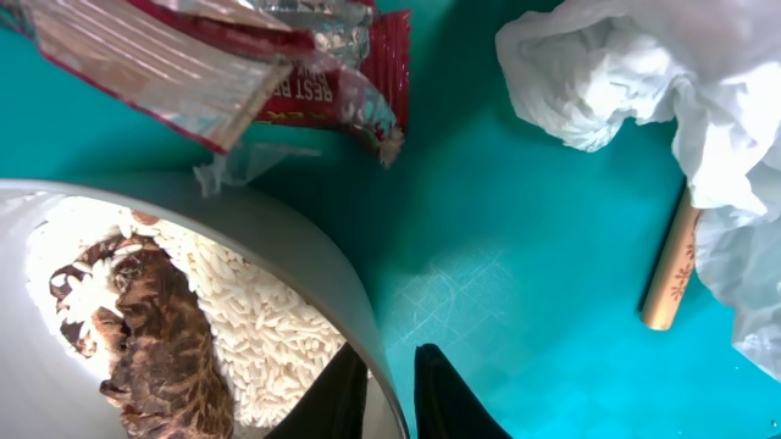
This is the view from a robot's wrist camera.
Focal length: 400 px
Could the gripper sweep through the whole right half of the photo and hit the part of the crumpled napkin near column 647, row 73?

Yes.

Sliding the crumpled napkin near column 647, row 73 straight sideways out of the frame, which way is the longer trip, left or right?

Left.

